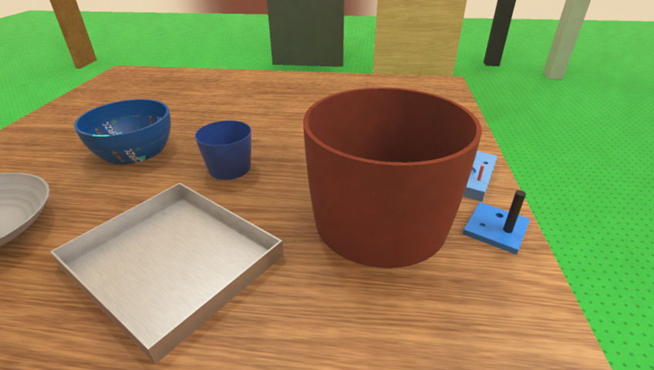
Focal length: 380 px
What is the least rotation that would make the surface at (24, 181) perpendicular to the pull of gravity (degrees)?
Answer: Approximately 52°
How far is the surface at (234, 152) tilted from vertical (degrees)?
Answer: Approximately 7°
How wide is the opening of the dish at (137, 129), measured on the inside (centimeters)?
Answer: Approximately 13 cm
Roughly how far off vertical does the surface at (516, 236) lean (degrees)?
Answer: Approximately 89°
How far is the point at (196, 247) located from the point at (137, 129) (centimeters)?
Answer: Approximately 35 cm
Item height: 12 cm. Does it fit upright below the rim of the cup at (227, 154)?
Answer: No
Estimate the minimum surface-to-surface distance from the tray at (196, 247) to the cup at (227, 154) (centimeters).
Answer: Approximately 5 cm
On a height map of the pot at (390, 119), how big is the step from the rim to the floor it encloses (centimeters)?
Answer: Approximately 14 cm
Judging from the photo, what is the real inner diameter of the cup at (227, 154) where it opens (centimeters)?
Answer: Approximately 8 cm
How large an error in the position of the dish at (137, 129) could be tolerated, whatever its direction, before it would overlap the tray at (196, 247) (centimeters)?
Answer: Approximately 12 cm
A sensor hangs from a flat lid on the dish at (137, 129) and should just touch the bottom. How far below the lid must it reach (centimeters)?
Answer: Approximately 6 cm
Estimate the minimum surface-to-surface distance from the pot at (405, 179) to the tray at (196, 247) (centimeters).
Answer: Approximately 5 cm
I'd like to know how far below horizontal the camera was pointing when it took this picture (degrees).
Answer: Approximately 35°
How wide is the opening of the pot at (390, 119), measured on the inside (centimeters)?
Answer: Approximately 18 cm
